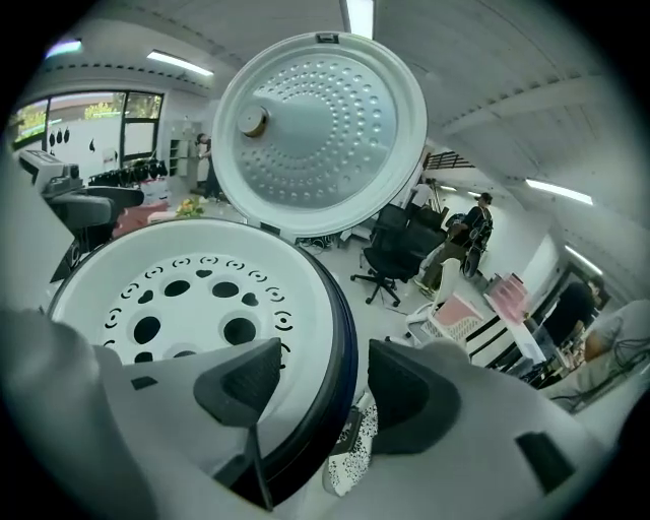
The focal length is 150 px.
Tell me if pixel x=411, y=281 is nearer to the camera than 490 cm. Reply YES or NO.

YES

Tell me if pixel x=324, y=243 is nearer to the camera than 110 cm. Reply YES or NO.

NO

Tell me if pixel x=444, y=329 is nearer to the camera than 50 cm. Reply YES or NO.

NO

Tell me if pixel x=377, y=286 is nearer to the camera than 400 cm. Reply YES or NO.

YES

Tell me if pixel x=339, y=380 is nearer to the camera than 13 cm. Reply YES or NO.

YES

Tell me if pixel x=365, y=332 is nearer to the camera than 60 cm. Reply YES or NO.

NO

